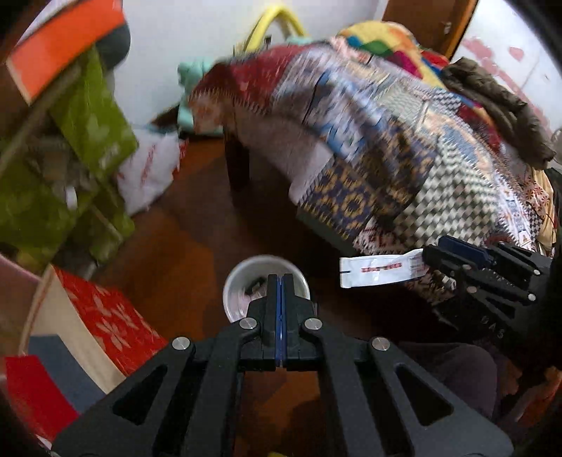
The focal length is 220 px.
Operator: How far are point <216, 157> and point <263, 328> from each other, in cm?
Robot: 84.9 cm
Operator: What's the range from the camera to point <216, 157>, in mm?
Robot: 823 mm
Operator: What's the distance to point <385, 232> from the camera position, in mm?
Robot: 359 mm
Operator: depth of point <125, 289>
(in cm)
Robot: 56.1 cm
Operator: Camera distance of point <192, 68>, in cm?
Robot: 59.5 cm
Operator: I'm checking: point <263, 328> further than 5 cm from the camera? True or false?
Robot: True
